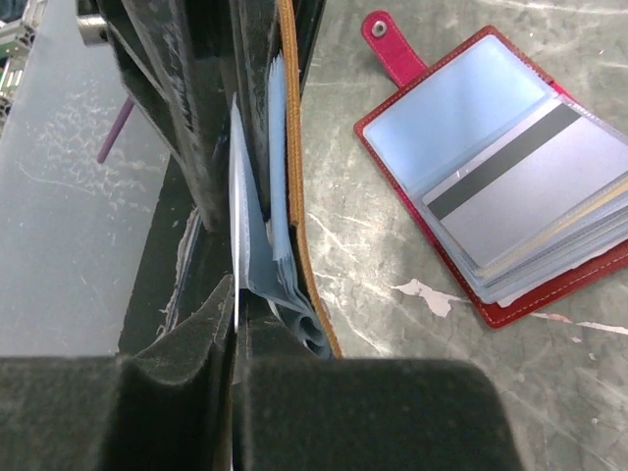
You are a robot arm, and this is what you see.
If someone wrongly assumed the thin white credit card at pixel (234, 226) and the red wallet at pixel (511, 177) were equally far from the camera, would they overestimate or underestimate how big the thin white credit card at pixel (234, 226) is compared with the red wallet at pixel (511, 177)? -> overestimate
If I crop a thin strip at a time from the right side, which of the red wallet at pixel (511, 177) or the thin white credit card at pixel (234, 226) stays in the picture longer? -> the thin white credit card
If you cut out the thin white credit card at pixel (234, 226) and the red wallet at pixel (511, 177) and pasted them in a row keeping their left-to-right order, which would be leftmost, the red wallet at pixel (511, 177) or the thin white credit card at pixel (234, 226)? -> the thin white credit card
